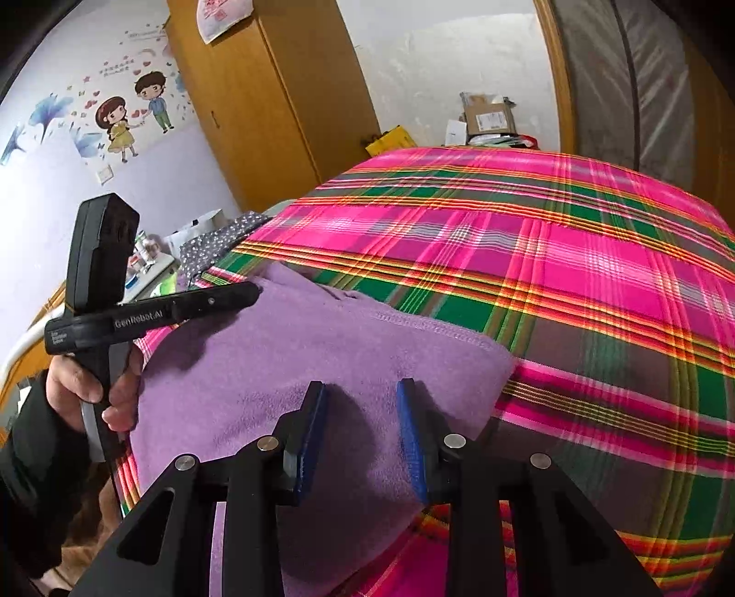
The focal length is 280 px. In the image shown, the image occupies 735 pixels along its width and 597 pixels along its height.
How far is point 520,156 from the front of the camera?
1.264 feet

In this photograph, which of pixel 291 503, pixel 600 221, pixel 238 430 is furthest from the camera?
pixel 600 221

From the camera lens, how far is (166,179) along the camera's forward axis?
46.60 inches

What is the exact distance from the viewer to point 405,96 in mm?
1111

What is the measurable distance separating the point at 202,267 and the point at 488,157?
1.891ft

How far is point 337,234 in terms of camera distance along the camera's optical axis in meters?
0.317

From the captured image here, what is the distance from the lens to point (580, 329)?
0.141 meters

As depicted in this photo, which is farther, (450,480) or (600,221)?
(600,221)

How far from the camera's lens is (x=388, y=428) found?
0.107m

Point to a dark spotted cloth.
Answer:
(221, 239)

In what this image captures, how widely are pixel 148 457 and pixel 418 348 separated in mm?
179

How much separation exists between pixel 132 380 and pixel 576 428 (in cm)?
28.7

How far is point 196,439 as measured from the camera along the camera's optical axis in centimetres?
12.1

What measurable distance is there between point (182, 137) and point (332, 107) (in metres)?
0.948

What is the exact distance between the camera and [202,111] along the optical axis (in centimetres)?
98.8

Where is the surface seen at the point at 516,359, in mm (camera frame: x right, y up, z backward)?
(85, -25, -145)

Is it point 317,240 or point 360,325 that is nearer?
point 360,325

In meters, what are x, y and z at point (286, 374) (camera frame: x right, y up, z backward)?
(-0.042, -0.030, -0.140)

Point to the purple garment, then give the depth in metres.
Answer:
(322, 363), 0.139 metres
